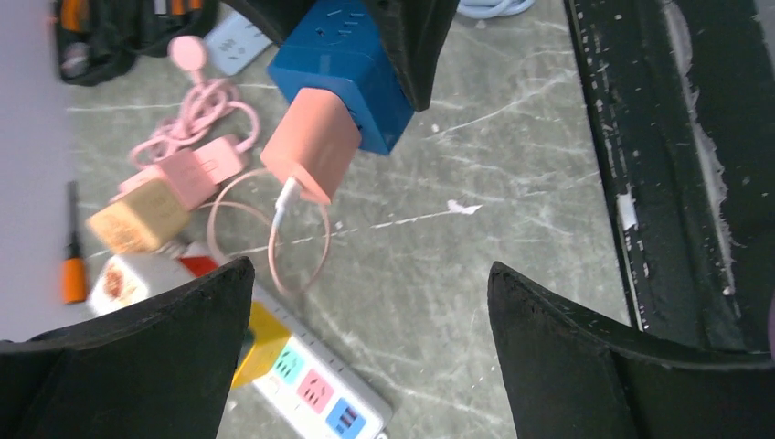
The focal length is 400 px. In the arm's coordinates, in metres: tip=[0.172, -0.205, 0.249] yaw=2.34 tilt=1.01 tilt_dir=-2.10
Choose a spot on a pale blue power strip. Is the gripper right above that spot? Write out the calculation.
Pale blue power strip: pixel (235, 41)
Where the gripper would land: (481, 257)
Gap right in the picture ≈ -0.271 m
Gap up in the picture ≈ 0.245 m
Picture right, in the arm's axes = (cos(yaw), sin(yaw)) = (cos(2.34), sin(2.34)) = (-0.696, 0.718)
Picture up, in the arm's axes = (-sin(yaw), cos(yaw)) = (-0.718, -0.696)
Move = gap right × picture right + gap up × picture up = -0.271 × (-0.696, 0.718) + 0.245 × (-0.718, -0.696) = (0.013, -0.365) m
Target = tip + move = (0.172, -0.205) + (0.013, -0.365) = (0.185, -0.570) m
Distance to move = √(0.013² + (-0.365)²) = 0.365 m
Lined up (within 0.02 m)? 0.365 ≥ 0.02, so no
